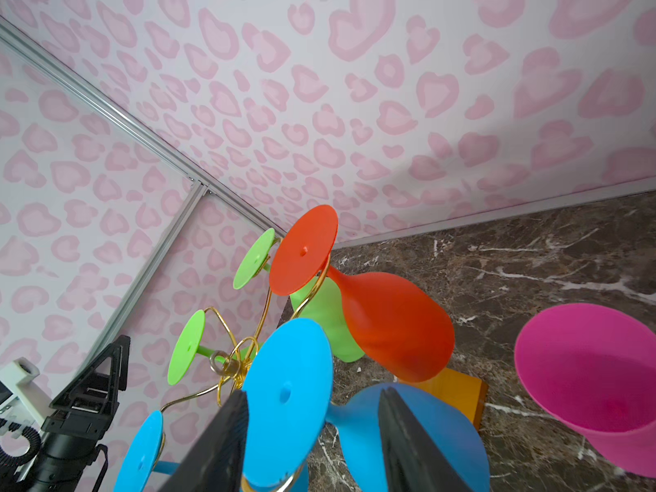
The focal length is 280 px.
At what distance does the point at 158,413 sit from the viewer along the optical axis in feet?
0.804

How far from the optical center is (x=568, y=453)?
0.305 m

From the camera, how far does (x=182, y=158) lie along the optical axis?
0.754 meters

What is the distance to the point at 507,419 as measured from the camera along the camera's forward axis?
35.3 centimetres

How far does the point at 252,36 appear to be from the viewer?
42.2 cm

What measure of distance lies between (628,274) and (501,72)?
270mm

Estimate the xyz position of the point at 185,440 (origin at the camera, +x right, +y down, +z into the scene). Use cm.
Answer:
(-38.5, 49.0, 71.4)

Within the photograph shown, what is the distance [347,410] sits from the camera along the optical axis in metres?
0.174

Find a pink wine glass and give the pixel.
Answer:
(601, 383)

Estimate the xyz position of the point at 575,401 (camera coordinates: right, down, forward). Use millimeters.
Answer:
(212, 125, 251)

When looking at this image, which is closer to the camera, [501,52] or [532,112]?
[501,52]

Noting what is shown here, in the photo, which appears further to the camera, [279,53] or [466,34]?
[279,53]

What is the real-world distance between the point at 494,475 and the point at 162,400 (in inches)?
29.00

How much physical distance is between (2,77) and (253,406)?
0.900m

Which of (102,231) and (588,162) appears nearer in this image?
(588,162)

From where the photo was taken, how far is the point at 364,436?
6.79 inches

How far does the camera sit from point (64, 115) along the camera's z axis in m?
0.622

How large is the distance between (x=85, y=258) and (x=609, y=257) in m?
0.965
